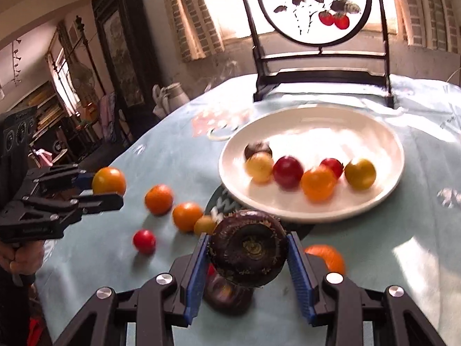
> Setting something down next to the dark purple round fruit at (248, 243) but not between the dark purple round fruit at (248, 243) and the red tomato at (144, 239), which side of the dark purple round fruit at (248, 243) should it go, left or right?
right
> Suppose scene points in front of the lens get negative z values. Which object's z is the minimum of the two, the red tomato at (144, 239) or the dark purple round fruit at (248, 243)?
the red tomato
> To push the white plate at (312, 133) off the farther of the photo's left and right edges, which side of it do I poke, left or right?
right
> Which would a tape measure from the camera show a smaller reading for, the dark purple round fruit at (248, 243) or the red tomato at (144, 239)?
the dark purple round fruit
> If someone blew on the white plate at (312, 133) from the side facing the middle of the photo, which way would it drift in the image, left or right?
right
> If this photo were printed on thin paper and viewed from the back against a light, which side would the red tomato at (144, 239) be on, left or right?
right
